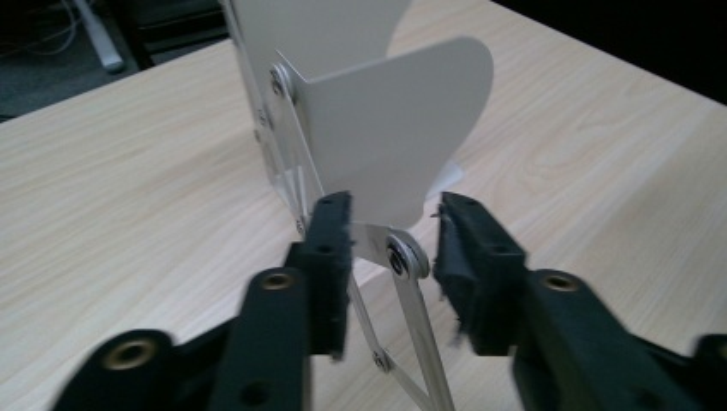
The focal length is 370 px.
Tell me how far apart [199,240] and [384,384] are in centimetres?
16.0

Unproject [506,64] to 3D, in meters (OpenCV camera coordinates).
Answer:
(0.156, -0.155, 0.405)

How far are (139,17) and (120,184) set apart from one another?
81.3 cm

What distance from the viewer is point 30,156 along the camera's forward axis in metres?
0.31

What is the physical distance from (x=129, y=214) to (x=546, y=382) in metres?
0.30

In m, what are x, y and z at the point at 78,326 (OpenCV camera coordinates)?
(-0.175, 0.074, 0.226)

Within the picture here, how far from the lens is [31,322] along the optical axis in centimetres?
22.7

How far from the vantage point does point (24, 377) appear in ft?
0.69

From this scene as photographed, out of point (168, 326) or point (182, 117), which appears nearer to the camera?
point (168, 326)

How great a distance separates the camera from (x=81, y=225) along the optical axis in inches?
10.66

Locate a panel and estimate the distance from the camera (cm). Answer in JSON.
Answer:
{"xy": [395, 129], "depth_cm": 16.8}

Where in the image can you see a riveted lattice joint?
[400, 256]

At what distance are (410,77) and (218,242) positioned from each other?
186mm

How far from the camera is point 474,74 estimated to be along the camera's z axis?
0.17 metres

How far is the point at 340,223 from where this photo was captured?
0.09 m

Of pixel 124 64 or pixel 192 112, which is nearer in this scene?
pixel 192 112

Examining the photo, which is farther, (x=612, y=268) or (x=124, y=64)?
(x=124, y=64)

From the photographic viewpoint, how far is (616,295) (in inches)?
9.57

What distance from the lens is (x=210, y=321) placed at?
9.02 inches
